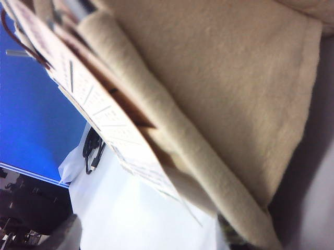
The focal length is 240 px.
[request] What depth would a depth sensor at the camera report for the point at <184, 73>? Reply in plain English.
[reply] About 86 millimetres.
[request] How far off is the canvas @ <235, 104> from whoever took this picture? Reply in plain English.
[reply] That's 94 millimetres.
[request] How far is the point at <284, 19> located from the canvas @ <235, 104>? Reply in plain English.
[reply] ~49 millimetres
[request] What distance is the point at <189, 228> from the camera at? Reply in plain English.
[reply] Around 163 millimetres.
